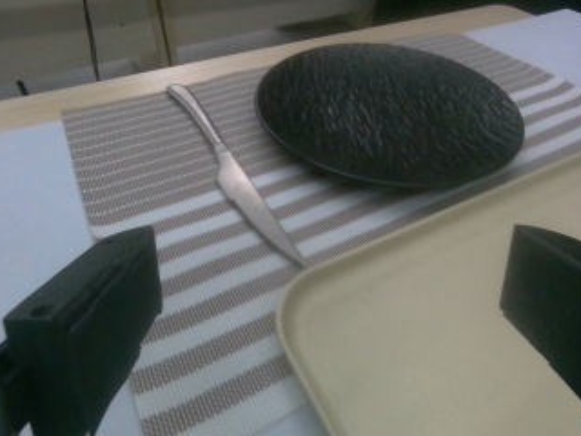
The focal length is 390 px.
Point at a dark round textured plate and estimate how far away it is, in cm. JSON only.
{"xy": [382, 111], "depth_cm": 32.3}
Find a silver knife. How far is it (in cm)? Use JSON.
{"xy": [235, 182], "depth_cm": 26.5}
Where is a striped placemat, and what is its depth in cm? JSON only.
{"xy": [213, 382], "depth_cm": 17.4}
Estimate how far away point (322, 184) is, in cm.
27.3
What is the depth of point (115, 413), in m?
0.162
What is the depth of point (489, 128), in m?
0.300
